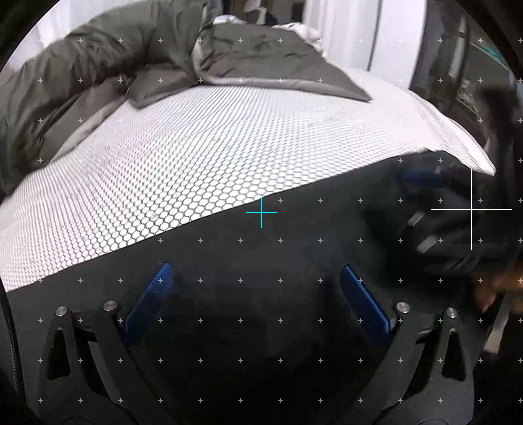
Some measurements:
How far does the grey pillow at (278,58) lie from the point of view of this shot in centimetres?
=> 50.8 cm
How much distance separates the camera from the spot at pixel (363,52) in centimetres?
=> 126.3 cm
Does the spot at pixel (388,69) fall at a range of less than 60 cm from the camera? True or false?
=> false
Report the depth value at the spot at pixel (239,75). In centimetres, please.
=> 44.4 cm
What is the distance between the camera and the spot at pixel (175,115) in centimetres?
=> 34.8 cm
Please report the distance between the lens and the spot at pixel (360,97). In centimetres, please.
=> 40.6 cm
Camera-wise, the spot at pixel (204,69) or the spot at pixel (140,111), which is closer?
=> the spot at pixel (140,111)
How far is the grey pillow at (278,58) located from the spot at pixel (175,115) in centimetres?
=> 40.0 cm
